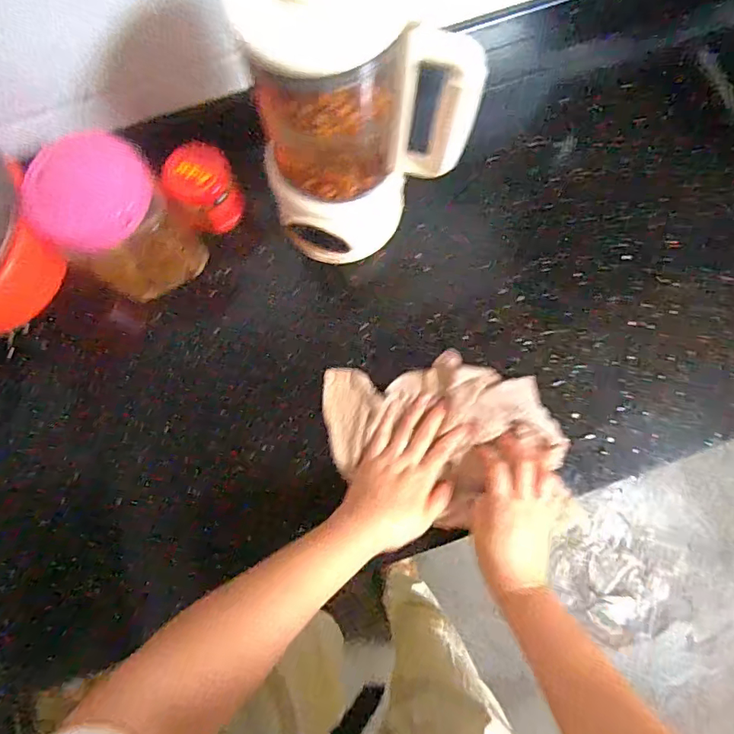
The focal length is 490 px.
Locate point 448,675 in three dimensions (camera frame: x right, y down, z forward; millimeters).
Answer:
(112, 423, 725)

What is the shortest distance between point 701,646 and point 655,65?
4.317 ft

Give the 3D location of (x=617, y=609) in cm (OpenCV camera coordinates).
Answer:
(60.3, 57.4, 125.4)

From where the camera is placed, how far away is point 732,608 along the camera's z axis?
1.275m

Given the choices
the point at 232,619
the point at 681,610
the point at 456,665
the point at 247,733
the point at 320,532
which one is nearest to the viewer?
the point at 232,619

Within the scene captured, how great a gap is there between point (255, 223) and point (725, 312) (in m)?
0.567

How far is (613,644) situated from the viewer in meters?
1.223

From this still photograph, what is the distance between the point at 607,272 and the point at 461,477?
30.4 cm

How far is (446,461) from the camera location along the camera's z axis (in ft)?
1.774

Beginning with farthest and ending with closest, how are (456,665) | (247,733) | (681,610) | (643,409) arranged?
(681,610), (456,665), (247,733), (643,409)

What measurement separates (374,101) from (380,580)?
114.4cm

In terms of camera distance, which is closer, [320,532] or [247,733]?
[320,532]

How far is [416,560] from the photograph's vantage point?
1.224 metres

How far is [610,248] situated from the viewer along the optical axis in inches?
23.25

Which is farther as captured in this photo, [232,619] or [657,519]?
[657,519]

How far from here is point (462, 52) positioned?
1.017 ft

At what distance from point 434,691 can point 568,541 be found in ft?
2.475

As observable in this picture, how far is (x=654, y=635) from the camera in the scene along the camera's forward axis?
1.230 metres

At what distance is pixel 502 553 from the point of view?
1.621ft

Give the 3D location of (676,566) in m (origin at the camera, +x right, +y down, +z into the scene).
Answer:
(0.780, 0.493, 1.308)

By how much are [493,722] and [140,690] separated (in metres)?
0.457

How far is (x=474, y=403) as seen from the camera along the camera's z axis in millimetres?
543

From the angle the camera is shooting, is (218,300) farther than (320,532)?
Yes
